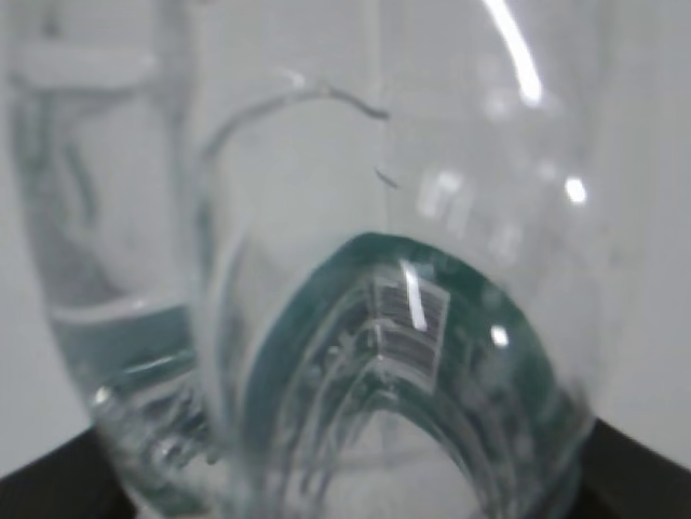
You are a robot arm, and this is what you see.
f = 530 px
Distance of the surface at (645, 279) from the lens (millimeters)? 247 mm or so.
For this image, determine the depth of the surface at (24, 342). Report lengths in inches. Roughly 11 in from the viewpoint.
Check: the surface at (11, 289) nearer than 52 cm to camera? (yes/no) Yes
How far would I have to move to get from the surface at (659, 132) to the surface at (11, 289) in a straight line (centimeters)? It's about 32 cm.
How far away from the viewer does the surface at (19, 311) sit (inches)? Around 11 in.
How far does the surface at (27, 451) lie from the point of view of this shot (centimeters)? The camera is 28 cm from the surface at (27, 451).
